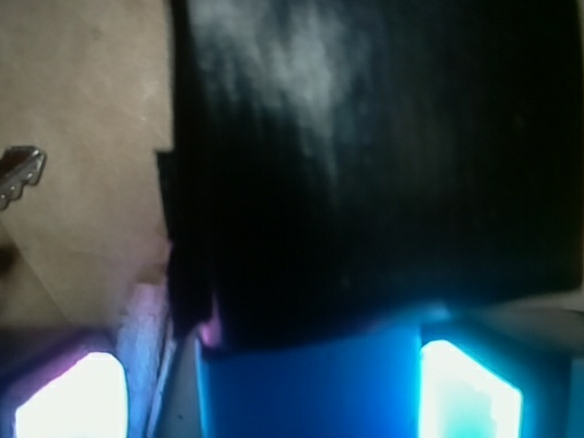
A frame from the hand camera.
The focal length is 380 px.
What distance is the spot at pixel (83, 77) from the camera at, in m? Depth: 0.053 m.
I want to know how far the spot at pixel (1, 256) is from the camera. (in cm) 5.1 cm.
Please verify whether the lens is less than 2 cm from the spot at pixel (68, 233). Nope
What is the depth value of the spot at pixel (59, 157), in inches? The spot at pixel (59, 157) sits about 2.1 in away.
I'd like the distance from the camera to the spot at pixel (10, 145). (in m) The depth is 0.051 m.
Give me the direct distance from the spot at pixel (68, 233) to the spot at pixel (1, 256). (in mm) That's roughly 11 mm.
